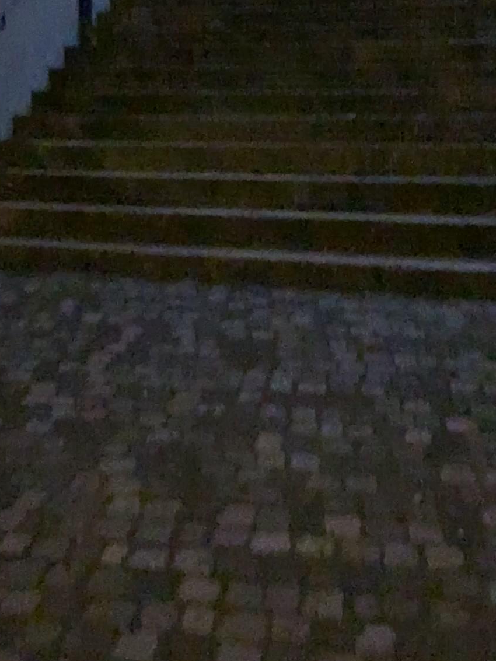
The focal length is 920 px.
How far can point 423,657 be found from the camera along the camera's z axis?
1921mm

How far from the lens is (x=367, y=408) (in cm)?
307

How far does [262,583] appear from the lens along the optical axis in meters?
2.17

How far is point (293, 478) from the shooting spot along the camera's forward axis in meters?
2.63

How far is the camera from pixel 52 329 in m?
3.90

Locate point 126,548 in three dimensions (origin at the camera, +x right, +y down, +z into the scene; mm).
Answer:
(-297, 531, 2314)

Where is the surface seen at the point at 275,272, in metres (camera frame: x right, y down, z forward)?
(0.13, -0.29, 4.54)

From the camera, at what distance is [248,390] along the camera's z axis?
3228 millimetres

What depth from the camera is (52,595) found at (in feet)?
7.01

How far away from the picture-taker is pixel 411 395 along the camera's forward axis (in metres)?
3.16

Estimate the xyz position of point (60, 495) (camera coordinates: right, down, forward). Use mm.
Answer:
(-508, 446, 2555)

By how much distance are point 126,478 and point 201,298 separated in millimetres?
1716

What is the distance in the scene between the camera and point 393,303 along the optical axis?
165 inches
